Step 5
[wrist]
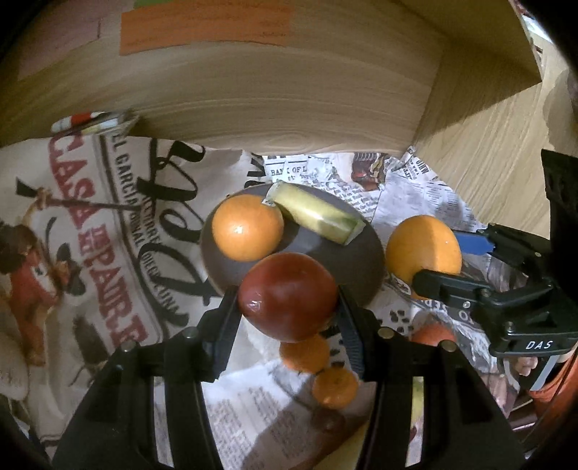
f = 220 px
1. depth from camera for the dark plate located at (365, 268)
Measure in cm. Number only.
22.5
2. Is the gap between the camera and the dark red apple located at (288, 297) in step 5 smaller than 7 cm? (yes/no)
No
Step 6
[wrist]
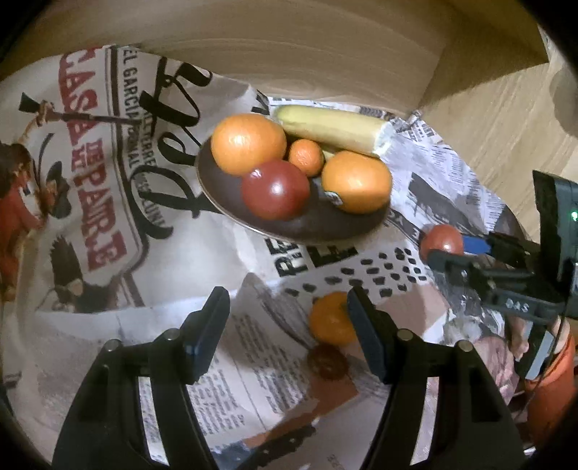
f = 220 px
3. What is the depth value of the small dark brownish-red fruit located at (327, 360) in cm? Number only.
10.9
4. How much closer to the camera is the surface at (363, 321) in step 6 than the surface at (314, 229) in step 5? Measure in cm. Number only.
15.8
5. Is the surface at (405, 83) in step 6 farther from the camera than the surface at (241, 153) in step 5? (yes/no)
Yes
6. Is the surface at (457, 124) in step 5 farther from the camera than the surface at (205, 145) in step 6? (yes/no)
Yes
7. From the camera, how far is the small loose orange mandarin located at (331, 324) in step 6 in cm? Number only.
11.7
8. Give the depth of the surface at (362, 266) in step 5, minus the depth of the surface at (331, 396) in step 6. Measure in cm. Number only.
12.0
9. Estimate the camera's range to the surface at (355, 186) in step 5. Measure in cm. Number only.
35.6
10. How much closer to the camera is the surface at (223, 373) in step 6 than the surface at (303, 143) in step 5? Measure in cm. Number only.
22.8
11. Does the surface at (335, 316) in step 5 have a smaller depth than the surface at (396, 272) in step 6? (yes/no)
Yes
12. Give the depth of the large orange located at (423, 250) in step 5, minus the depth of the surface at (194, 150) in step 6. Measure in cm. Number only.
-9.7
